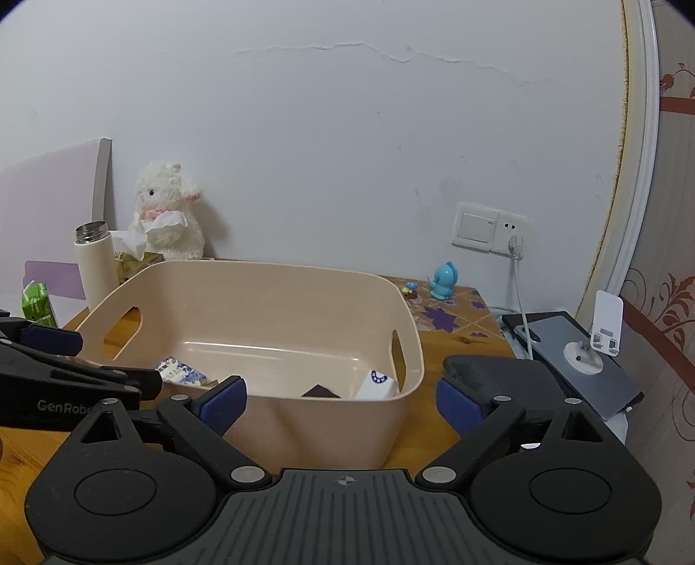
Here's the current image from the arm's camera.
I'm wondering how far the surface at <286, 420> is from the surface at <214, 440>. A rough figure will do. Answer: 140 mm.
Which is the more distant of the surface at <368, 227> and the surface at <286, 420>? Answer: The surface at <368, 227>.
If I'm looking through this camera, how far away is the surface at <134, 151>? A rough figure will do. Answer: 563 mm.
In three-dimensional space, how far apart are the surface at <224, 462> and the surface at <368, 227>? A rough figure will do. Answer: 610 mm.
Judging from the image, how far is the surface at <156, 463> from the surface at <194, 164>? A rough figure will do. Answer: 680 mm.
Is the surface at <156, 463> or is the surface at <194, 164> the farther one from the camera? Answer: The surface at <194, 164>.
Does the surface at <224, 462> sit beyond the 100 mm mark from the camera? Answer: No.
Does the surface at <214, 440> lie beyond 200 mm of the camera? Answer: No.
